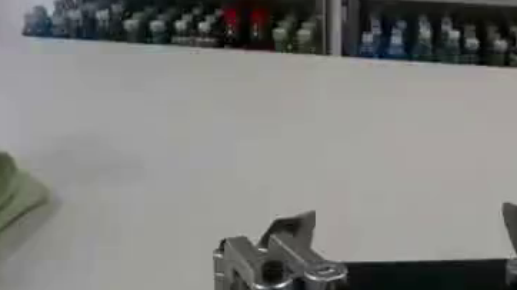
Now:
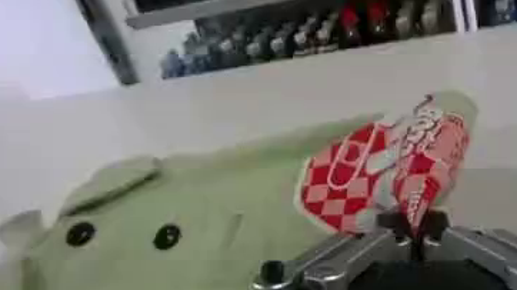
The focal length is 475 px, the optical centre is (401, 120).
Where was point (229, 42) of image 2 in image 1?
[106, 12]
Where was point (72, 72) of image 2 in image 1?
out of view
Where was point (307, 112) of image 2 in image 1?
[149, 89]
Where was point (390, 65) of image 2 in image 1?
[227, 67]
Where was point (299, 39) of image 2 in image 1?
[179, 26]
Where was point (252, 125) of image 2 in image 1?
[101, 90]
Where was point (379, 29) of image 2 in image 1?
[257, 34]
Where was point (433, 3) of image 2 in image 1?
[310, 22]
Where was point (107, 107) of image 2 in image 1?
out of view
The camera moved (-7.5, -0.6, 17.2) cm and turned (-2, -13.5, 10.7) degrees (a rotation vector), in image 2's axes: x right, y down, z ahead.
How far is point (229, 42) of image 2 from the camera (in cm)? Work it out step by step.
Same point in image 1: (106, 12)
Lens distortion: small
Corrected for the turn = (106, 12) rotated by (2, 13.5, -10.7) degrees = (228, 49)
Disparity in y = 49 − 42 = 7 px, too small to triangulate
Depth by eye ≈ 132.2 cm
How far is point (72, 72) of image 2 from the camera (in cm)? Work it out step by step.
Same point in image 1: out of view, so can't triangulate
Depth by eye ≈ 221.7 cm
